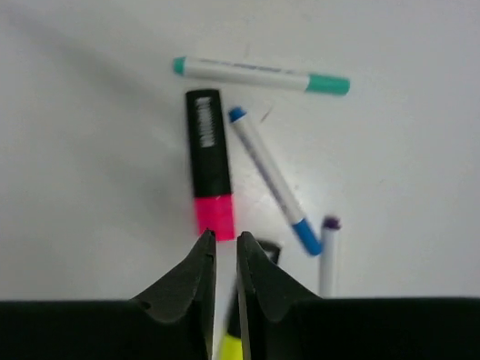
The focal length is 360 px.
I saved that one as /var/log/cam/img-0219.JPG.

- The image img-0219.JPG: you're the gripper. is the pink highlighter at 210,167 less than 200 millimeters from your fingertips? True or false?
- True.
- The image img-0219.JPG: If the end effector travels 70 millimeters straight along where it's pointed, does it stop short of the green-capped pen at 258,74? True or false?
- True.
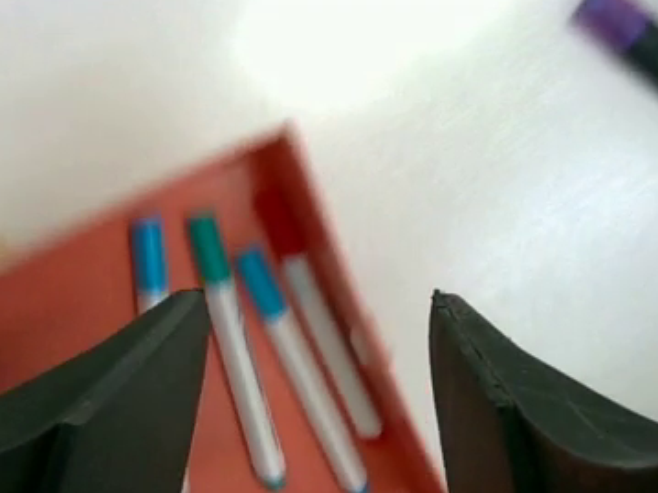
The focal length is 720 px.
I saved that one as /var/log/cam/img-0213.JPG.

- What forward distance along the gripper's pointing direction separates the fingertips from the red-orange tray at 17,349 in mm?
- About 60 millimeters.
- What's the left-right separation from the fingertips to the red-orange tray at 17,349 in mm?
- Left by 120 millimeters.
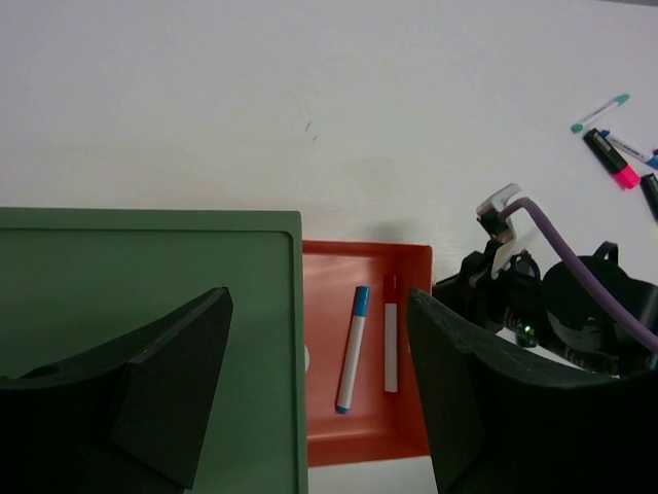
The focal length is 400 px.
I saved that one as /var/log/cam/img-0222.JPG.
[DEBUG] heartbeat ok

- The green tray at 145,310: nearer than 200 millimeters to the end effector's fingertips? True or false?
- True.
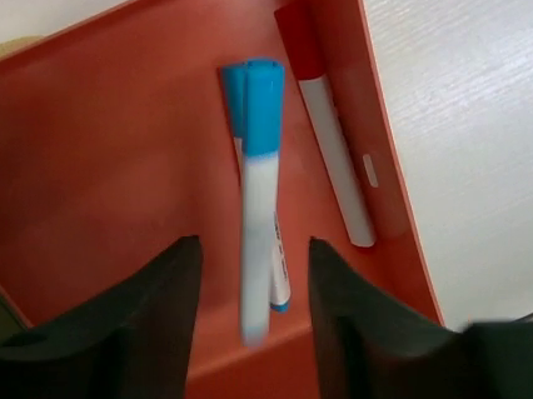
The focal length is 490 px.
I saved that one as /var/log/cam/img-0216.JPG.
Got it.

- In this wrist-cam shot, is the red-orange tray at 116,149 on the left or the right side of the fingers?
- Left.
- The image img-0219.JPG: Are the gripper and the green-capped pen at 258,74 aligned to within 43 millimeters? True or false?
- True.
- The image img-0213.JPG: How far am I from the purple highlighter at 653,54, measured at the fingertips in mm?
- About 311 millimeters.
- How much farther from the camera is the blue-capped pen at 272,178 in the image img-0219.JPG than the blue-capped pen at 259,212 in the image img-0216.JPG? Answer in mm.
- 95 millimeters.
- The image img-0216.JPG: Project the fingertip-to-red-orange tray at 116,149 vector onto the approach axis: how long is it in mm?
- About 63 millimeters.
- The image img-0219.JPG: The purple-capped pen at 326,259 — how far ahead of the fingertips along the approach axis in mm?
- About 54 millimeters.
